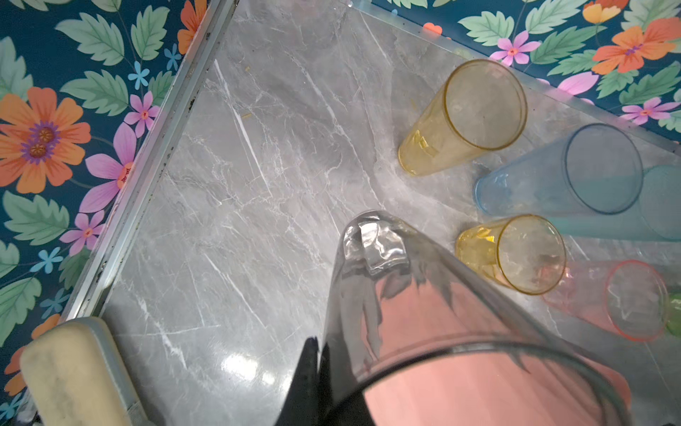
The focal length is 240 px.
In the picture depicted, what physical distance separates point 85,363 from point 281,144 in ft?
1.074

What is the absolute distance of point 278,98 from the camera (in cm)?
35.2

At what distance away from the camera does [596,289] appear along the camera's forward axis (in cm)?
27.7

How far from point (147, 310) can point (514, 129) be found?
46.3 centimetres

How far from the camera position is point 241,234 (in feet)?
1.078

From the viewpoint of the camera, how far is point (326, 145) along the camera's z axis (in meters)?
0.351

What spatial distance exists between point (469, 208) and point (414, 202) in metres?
0.089

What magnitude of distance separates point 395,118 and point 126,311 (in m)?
0.447

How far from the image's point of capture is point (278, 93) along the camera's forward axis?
353 millimetres

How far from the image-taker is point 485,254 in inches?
11.03

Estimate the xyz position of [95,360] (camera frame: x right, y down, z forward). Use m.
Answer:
(-0.257, 0.150, 0.264)

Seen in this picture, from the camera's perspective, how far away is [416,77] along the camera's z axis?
37.5 centimetres

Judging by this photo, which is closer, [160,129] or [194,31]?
[160,129]

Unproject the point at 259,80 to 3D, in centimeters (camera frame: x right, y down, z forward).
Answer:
(-10.0, -18.6, 35.2)

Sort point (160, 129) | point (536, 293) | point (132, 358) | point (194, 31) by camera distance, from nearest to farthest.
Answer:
point (536, 293)
point (132, 358)
point (160, 129)
point (194, 31)

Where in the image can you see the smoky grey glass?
(424, 313)

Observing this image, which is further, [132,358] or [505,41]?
[505,41]

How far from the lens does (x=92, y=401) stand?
0.254m
